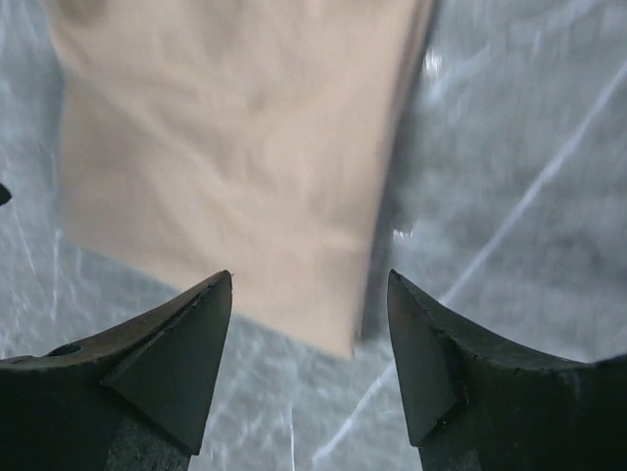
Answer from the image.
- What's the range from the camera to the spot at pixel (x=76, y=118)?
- Roughly 273 millimetres.
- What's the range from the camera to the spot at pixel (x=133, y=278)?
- Roughly 303 millimetres.
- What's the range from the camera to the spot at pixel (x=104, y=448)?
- Roughly 67 millimetres.
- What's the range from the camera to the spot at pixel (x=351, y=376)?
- Roughly 237 millimetres.
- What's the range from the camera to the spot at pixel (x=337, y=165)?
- Roughly 189 millimetres.
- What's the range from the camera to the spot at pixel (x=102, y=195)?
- Roughly 275 millimetres.
